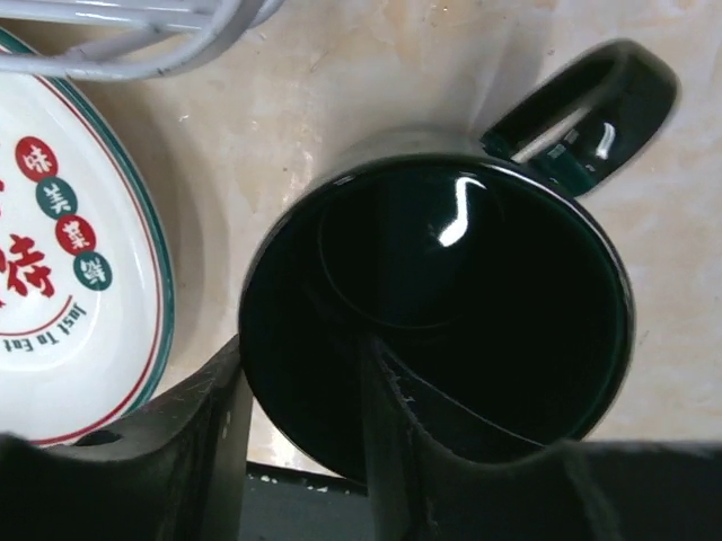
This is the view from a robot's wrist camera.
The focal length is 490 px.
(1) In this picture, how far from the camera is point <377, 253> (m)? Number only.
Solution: 0.184
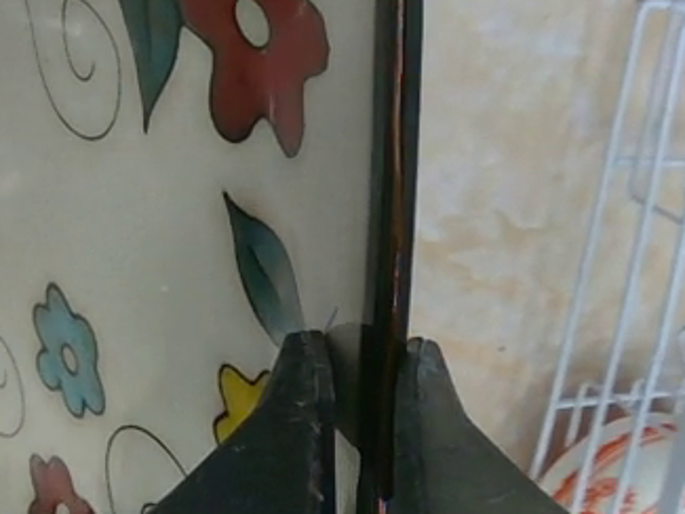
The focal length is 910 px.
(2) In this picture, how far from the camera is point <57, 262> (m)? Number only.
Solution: 0.196
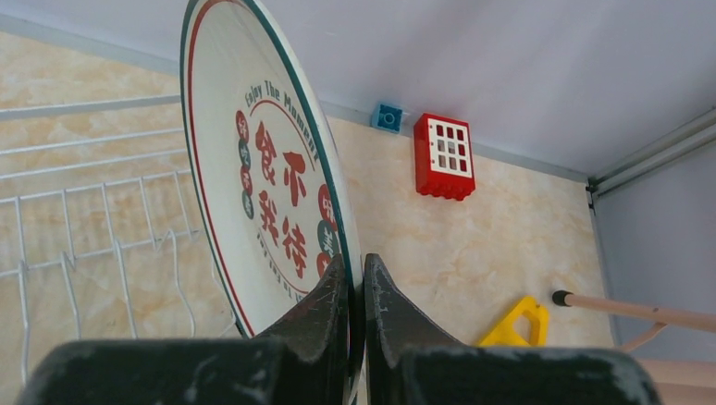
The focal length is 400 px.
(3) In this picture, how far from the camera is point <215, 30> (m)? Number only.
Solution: 0.188
